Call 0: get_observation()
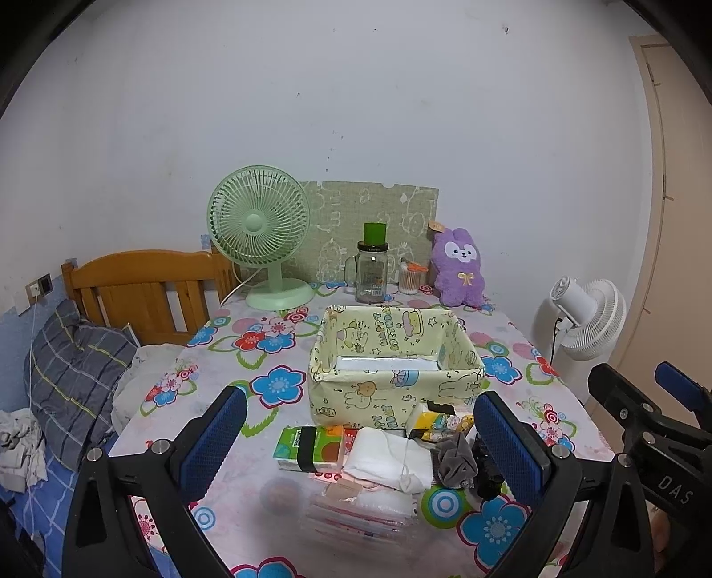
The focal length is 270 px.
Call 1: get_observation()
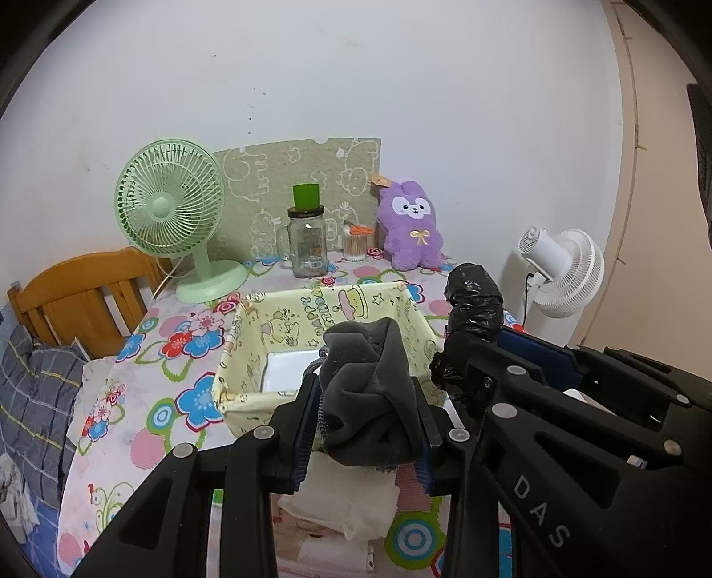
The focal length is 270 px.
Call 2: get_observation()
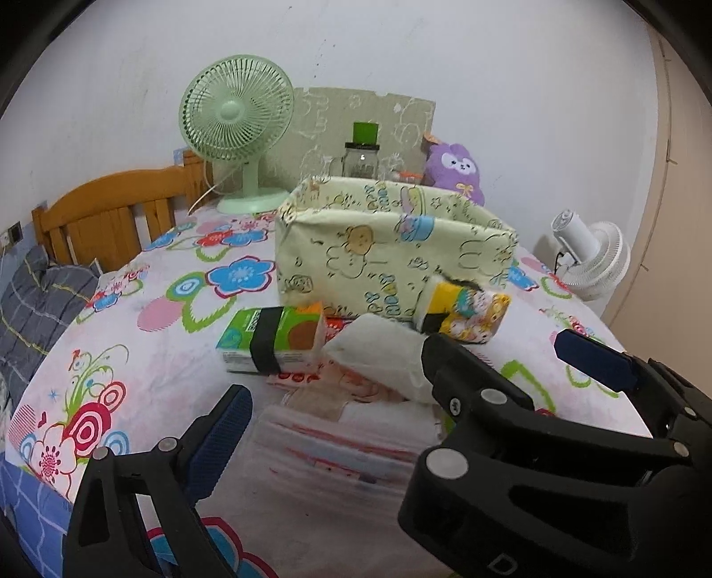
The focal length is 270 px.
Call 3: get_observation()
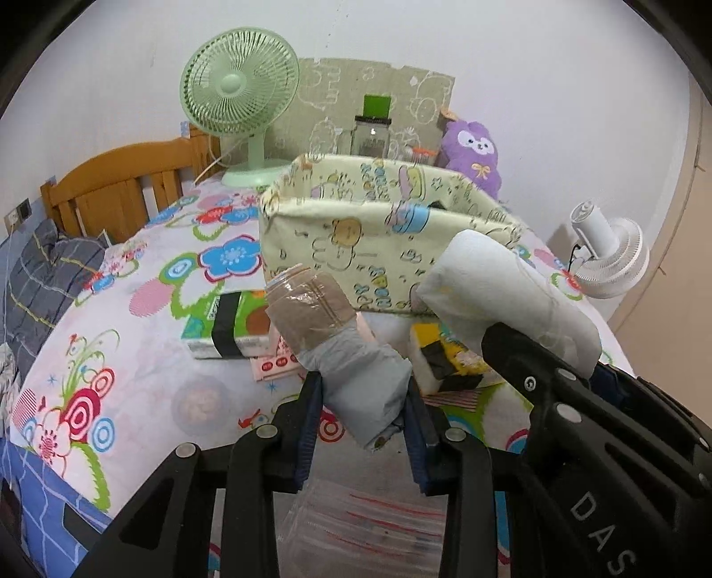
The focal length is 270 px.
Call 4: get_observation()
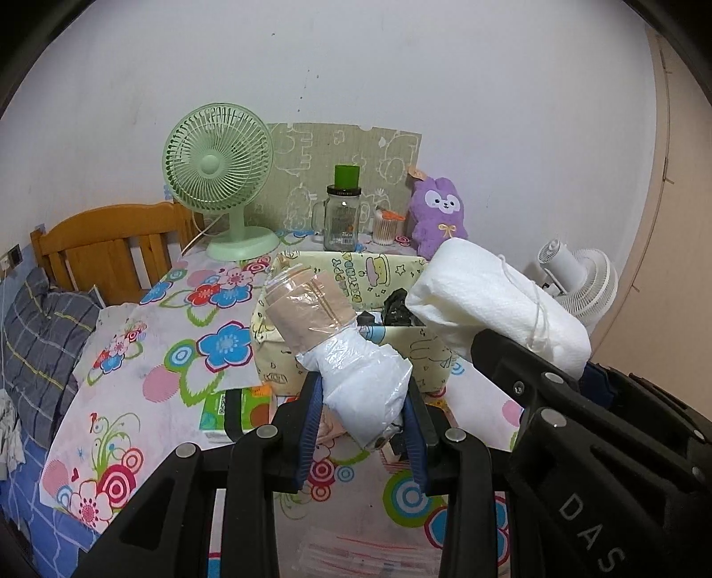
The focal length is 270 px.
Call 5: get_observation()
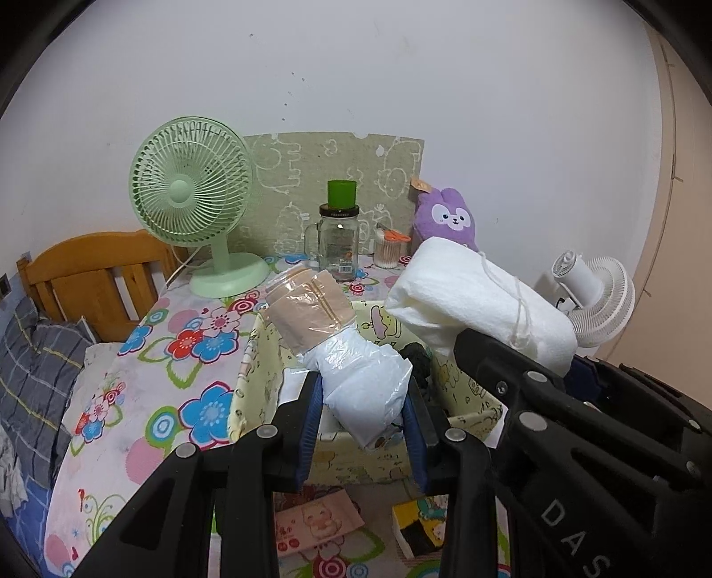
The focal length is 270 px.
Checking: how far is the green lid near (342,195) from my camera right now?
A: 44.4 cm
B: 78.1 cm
A: 44.4 cm
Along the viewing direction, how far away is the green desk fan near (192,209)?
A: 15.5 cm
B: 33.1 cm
B: 33.1 cm
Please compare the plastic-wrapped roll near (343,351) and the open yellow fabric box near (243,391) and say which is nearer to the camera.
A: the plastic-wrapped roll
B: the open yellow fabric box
A: the plastic-wrapped roll
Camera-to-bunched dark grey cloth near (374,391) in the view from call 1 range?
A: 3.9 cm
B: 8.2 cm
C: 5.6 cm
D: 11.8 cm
B: 8.2 cm
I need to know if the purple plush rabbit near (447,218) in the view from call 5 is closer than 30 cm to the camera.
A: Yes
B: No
B: No
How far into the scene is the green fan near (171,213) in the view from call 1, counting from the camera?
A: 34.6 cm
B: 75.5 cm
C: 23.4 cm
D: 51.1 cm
A: 34.6 cm
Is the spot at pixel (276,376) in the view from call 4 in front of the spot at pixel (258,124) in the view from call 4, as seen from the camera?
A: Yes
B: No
A: Yes
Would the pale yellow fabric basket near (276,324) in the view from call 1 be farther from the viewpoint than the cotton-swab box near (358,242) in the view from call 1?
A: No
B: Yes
A: No
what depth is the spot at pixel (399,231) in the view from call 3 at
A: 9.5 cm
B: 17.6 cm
B: 17.6 cm
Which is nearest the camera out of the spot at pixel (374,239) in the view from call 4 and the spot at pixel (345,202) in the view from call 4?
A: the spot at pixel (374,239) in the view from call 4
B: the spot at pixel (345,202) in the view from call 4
B: the spot at pixel (345,202) in the view from call 4
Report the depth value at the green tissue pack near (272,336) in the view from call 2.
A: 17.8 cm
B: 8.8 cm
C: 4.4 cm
A: 17.8 cm
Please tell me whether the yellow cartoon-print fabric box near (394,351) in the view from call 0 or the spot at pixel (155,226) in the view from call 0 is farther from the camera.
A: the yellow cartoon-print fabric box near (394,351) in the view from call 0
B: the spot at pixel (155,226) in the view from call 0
B: the spot at pixel (155,226) in the view from call 0
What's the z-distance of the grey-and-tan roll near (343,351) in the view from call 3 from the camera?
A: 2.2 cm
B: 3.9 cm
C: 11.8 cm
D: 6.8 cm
C: 11.8 cm
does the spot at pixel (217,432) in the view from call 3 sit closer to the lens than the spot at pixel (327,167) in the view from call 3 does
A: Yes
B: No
A: Yes
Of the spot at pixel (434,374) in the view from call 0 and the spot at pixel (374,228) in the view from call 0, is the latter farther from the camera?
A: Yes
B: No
A: Yes
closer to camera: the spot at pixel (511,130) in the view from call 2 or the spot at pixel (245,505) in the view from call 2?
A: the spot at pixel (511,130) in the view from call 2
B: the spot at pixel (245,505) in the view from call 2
B: the spot at pixel (245,505) in the view from call 2
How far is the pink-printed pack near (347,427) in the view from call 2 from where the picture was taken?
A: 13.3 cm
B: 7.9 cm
A: 13.3 cm
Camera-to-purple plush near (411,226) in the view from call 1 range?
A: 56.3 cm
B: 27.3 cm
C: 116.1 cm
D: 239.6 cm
A: 56.3 cm
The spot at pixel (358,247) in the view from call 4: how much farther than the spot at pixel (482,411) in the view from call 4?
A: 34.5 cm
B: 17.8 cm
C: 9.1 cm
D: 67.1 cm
A: 34.5 cm
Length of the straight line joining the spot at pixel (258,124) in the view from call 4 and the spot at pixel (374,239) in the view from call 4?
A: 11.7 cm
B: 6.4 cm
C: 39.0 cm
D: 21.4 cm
C: 39.0 cm
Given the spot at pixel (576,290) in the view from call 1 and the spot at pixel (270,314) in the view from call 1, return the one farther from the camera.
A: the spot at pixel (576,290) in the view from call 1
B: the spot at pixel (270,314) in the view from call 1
A: the spot at pixel (576,290) in the view from call 1
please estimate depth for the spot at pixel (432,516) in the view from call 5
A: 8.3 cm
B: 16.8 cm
B: 16.8 cm
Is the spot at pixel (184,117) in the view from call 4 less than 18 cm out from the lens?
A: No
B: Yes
A: No
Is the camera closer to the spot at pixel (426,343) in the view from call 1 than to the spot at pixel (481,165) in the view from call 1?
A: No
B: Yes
B: Yes
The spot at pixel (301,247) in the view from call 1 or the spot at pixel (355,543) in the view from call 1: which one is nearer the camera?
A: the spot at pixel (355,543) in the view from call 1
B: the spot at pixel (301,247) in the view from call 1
A: the spot at pixel (355,543) in the view from call 1
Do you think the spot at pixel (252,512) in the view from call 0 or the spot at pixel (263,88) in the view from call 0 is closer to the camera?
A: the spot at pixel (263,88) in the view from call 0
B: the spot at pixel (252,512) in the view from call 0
B: the spot at pixel (252,512) in the view from call 0
